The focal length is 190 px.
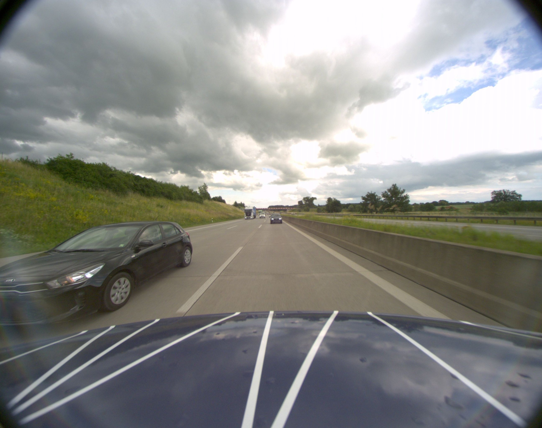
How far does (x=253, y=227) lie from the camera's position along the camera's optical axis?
23060mm

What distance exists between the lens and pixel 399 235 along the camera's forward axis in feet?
17.6

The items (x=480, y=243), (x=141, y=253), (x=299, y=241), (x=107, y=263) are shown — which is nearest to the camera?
(x=107, y=263)

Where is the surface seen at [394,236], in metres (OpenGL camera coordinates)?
(3.36, -0.56, -5.23)

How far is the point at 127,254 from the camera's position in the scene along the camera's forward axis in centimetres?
376

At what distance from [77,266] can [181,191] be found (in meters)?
61.5

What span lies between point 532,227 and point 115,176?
5273 cm

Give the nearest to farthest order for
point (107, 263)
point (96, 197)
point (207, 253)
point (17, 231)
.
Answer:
point (107, 263) → point (207, 253) → point (17, 231) → point (96, 197)

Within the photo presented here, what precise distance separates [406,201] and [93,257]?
61749mm

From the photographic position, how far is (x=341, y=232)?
8.51 meters

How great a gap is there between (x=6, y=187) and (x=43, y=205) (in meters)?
3.49

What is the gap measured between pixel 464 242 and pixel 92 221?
1055 inches

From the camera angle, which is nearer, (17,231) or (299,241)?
(299,241)

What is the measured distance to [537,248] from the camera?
3.60 m

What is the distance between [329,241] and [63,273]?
933 centimetres

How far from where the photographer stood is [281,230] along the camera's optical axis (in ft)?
60.3

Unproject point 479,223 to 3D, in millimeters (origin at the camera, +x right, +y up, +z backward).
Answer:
(21694, -804, -19919)

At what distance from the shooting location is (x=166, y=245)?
4781mm

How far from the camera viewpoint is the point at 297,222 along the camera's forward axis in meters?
22.9

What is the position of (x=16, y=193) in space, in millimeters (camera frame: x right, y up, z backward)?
(-22334, 1981, -16633)

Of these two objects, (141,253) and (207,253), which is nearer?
(141,253)

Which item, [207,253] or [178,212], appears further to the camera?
[178,212]

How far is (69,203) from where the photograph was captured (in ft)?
63.5
